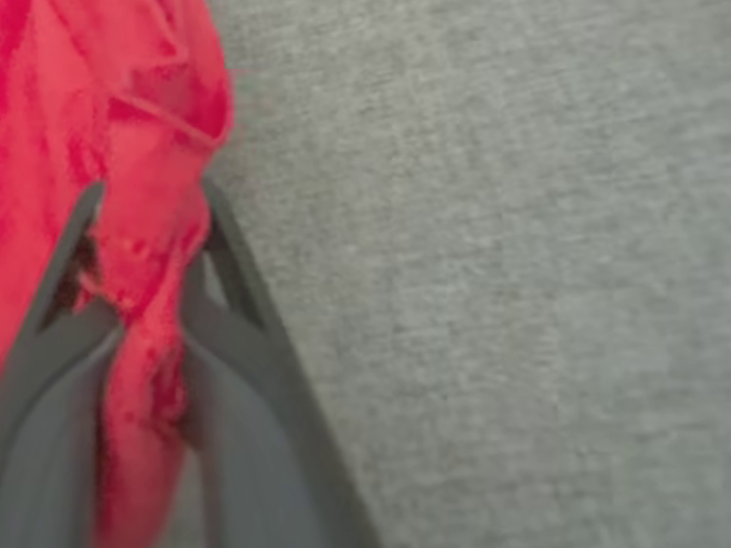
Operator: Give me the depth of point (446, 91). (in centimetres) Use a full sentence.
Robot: The z-distance from the camera to point (446, 91) is 13.7 centimetres.
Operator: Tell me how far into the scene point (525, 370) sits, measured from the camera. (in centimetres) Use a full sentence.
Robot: Seen from the camera, point (525, 370) lies at a depth of 12.2 centimetres.
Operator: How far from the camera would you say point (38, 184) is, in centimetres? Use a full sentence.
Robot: The range from the camera to point (38, 184) is 12.0 centimetres.
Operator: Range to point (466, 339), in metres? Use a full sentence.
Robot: In this image, the depth of point (466, 339) is roughly 0.123 metres.
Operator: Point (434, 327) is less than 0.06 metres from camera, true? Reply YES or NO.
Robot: NO
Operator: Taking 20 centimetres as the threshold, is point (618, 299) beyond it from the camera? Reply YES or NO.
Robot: NO
